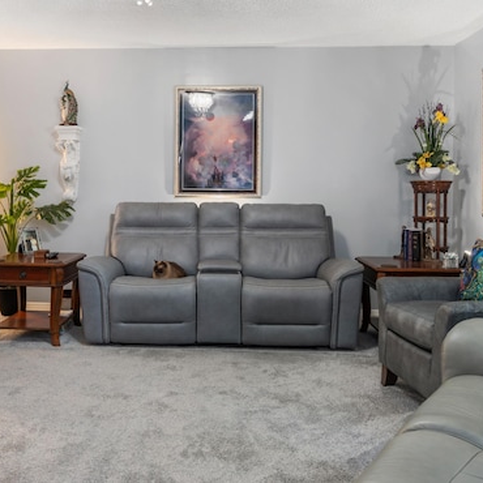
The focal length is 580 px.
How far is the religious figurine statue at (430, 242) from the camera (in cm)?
446.9
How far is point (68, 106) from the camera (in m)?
5.012
